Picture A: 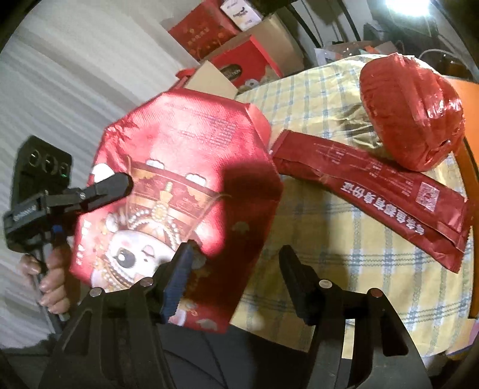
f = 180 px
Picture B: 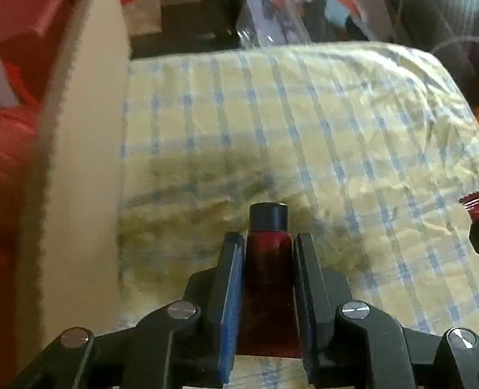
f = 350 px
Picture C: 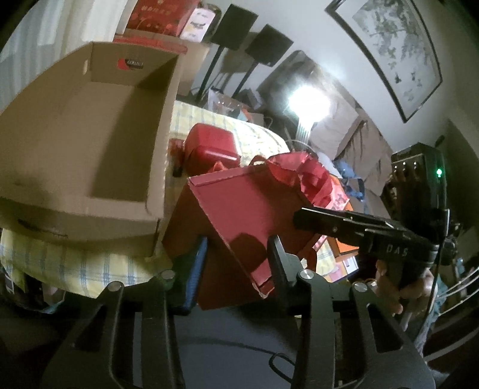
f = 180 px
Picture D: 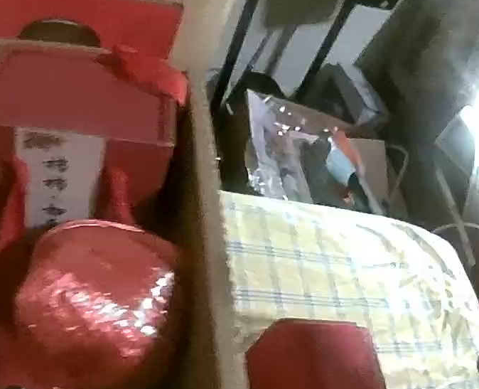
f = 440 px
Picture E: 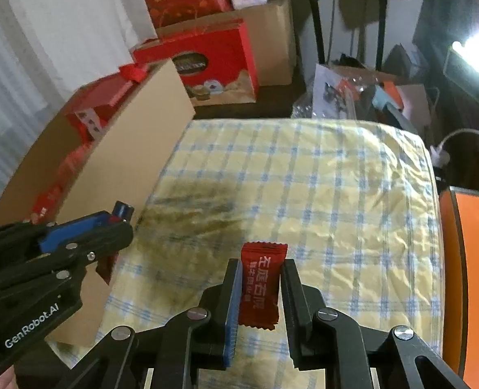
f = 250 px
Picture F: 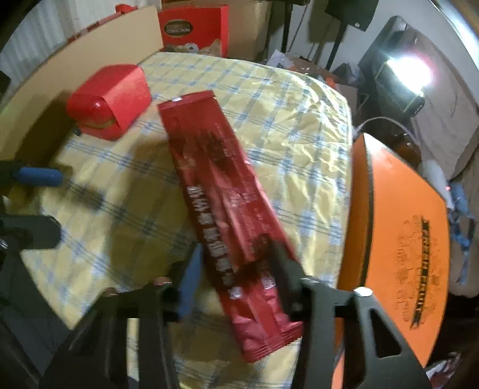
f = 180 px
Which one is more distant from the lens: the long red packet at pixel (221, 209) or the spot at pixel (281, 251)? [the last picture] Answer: the long red packet at pixel (221, 209)
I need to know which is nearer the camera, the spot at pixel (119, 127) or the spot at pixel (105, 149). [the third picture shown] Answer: the spot at pixel (105, 149)
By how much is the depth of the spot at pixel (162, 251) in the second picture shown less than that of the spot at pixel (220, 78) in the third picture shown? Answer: 0.808 m
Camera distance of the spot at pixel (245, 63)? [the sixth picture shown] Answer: 0.240 m
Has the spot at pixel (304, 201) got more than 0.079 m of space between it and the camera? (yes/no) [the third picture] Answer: yes
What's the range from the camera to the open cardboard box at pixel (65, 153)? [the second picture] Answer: 0.158 m
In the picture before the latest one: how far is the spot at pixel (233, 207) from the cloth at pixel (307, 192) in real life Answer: 0.087 m
